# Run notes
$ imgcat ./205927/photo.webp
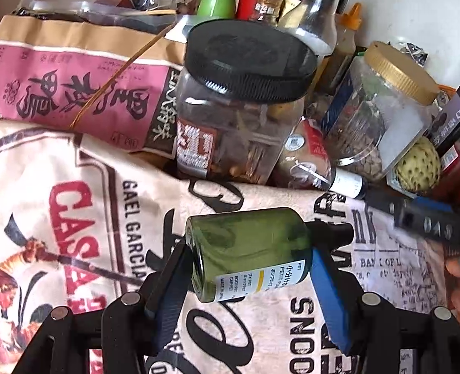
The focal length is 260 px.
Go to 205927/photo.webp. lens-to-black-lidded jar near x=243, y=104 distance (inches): 5.8
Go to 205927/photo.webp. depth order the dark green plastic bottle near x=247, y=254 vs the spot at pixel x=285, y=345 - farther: spot at pixel x=285, y=345
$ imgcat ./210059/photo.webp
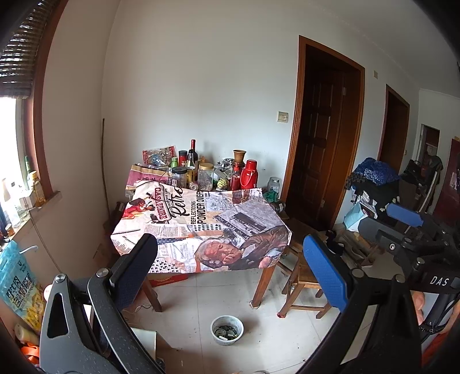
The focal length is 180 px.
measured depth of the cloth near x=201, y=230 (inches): 28.2
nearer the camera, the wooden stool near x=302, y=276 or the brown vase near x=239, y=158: wooden stool
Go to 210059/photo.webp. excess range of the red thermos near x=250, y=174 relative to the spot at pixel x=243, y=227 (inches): 11.3
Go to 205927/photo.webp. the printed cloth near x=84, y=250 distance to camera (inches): 7.3
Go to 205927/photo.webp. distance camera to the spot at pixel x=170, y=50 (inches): 9.6
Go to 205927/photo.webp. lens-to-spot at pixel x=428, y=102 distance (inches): 7.1
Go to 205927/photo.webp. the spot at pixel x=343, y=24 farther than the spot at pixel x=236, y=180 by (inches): 2.8
